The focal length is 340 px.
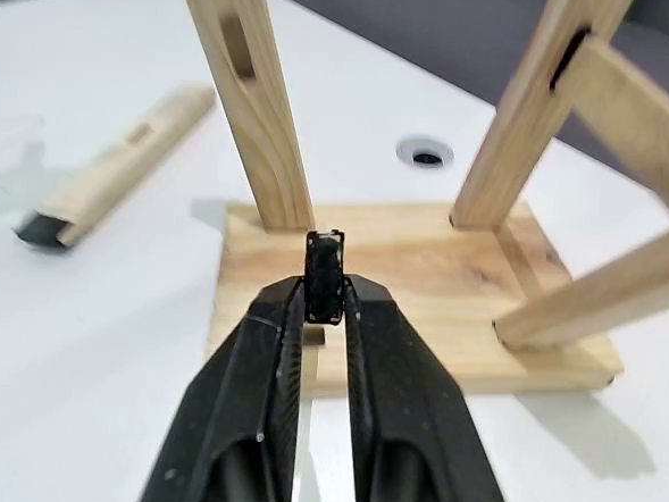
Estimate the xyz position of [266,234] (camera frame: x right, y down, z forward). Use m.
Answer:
(-0.050, -0.012, 0.253)

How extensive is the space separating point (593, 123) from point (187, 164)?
0.311 meters

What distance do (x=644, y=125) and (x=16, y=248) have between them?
0.386 meters

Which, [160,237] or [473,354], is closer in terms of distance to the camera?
[473,354]

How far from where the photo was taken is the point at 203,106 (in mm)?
376

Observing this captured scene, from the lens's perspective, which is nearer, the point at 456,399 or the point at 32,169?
the point at 456,399

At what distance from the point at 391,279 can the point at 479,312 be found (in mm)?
56

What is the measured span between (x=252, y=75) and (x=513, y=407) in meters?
0.236

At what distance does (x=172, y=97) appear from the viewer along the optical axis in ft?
1.210

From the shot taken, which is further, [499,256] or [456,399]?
[499,256]

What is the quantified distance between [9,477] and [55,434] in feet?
0.083

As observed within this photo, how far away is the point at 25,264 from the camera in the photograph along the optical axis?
0.244 meters

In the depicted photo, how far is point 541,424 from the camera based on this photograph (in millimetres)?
195

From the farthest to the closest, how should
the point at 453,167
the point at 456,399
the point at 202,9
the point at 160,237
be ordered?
the point at 453,167, the point at 160,237, the point at 202,9, the point at 456,399

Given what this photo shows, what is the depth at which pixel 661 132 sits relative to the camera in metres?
0.142

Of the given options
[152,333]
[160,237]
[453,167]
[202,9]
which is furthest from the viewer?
[453,167]

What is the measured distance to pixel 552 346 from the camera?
0.637 ft

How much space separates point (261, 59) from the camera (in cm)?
18.0

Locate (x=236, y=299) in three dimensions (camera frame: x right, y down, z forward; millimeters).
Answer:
(-62, 31, 215)

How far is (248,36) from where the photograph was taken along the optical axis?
0.172 m

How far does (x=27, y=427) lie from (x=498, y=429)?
25.5 cm

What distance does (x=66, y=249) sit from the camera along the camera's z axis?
10.05 inches

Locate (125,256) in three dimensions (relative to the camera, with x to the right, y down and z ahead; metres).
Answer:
(-0.156, 0.004, 0.255)
